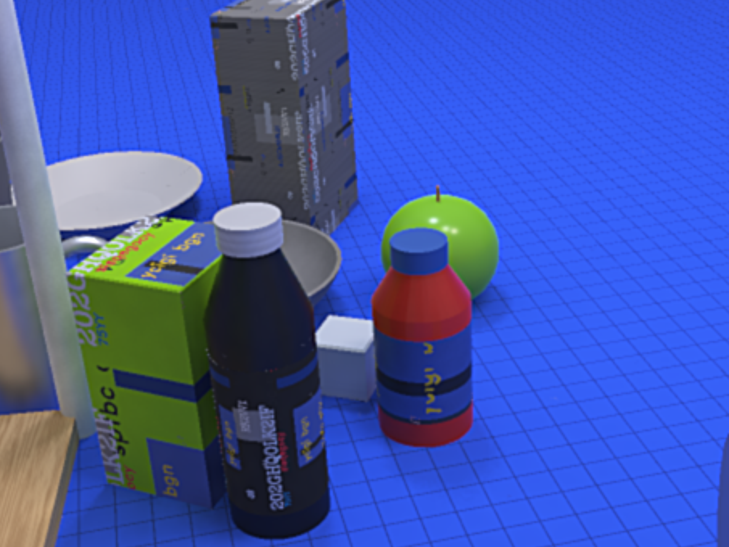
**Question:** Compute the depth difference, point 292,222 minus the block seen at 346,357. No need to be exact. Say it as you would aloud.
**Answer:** one hundred fifty-two millimetres

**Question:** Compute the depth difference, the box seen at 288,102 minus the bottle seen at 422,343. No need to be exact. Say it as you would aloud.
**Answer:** two hundred three millimetres

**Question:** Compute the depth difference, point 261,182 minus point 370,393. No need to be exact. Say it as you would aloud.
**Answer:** one hundred sixty-five millimetres

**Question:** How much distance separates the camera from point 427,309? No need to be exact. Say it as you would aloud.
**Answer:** five hundred eighty-six millimetres

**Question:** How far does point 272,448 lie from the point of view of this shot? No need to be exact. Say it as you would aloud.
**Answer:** five hundred thirty-five millimetres

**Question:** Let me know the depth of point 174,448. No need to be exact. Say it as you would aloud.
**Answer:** five hundred seventy-four millimetres

